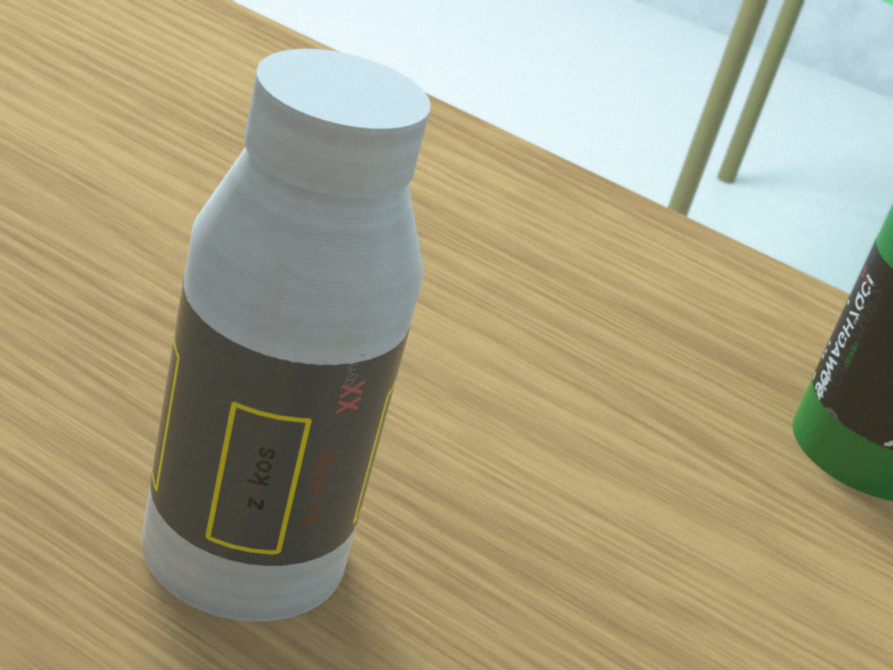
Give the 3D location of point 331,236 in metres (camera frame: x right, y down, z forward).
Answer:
(-0.019, -0.017, 0.239)

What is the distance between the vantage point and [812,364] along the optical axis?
42.0cm

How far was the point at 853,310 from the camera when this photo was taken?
0.362 meters

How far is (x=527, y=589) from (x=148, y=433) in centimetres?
9.2

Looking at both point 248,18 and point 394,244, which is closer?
point 394,244

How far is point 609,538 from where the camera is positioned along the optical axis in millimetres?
329

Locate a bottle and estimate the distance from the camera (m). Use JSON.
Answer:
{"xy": [288, 340], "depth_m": 0.244}

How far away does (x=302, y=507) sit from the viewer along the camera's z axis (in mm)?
266

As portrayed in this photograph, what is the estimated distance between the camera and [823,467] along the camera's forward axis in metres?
0.374

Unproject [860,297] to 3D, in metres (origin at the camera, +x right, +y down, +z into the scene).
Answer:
(0.105, -0.009, 0.360)

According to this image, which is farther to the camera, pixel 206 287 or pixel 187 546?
pixel 187 546

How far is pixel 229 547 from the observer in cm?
27.0

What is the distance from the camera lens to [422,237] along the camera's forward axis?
42.8 cm

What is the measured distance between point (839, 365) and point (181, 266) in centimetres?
17.4

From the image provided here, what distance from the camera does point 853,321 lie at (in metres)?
0.362

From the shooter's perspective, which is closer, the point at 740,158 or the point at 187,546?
the point at 187,546

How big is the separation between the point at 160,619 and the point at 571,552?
3.76 inches
